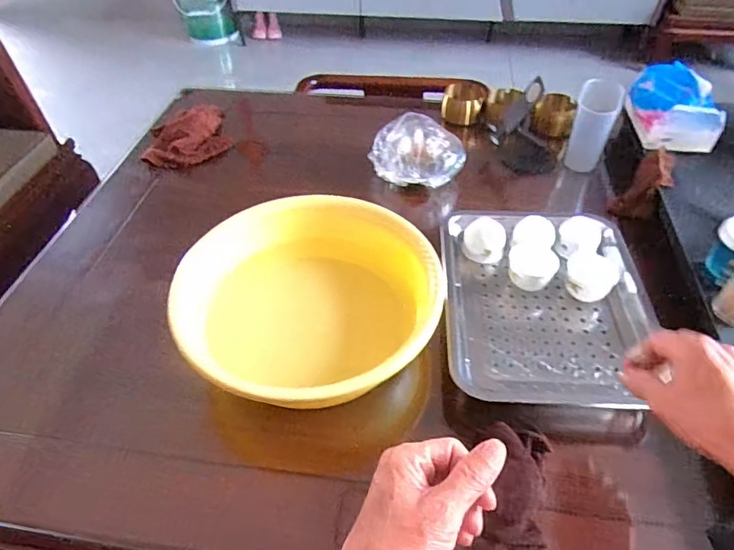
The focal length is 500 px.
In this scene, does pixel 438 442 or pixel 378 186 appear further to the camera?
pixel 378 186

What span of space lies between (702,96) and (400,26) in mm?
2037

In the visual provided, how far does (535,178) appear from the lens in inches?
36.92

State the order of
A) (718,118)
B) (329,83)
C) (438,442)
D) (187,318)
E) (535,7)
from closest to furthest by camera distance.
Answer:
(438,442)
(187,318)
(718,118)
(329,83)
(535,7)

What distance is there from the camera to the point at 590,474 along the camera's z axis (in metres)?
0.619

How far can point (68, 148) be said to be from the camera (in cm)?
121.7

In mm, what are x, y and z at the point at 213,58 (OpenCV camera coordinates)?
(-803, -1137, 2610)

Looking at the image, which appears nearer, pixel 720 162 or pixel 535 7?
pixel 720 162

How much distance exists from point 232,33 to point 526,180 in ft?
6.900

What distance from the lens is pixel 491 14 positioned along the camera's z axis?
2202 mm

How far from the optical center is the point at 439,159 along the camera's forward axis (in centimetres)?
76.2

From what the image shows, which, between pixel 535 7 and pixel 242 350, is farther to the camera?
pixel 535 7

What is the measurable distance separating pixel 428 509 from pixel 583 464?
408 mm

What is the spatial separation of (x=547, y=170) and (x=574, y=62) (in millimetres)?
1774

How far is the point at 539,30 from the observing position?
2293mm

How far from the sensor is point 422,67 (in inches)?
103.51

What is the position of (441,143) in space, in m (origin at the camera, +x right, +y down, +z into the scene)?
(0.113, -0.201, 0.759)

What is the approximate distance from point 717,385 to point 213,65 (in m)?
2.808

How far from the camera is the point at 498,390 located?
52.0 cm

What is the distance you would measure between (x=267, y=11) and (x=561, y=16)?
137.1 centimetres

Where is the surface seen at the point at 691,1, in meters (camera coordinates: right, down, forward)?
(1.349, -1.137, 2.072)

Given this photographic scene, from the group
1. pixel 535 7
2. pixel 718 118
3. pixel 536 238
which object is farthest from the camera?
pixel 535 7

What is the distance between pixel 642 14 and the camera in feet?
6.995
